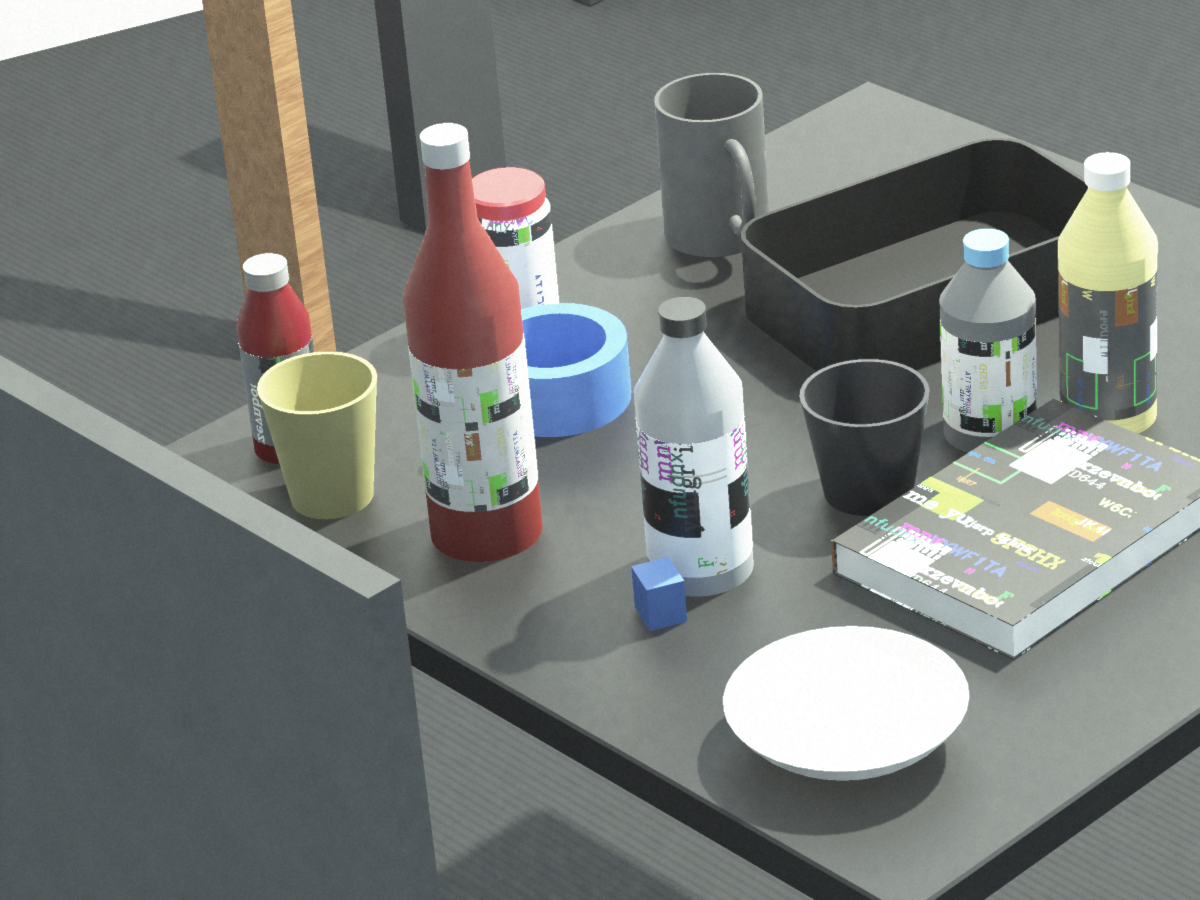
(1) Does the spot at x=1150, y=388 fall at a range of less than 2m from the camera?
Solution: no
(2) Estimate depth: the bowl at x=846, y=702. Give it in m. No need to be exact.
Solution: approximately 2.3m
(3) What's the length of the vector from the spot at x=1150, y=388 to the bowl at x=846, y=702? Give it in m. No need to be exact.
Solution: approximately 0.4m
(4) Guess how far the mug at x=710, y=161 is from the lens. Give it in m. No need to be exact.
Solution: approximately 2.8m
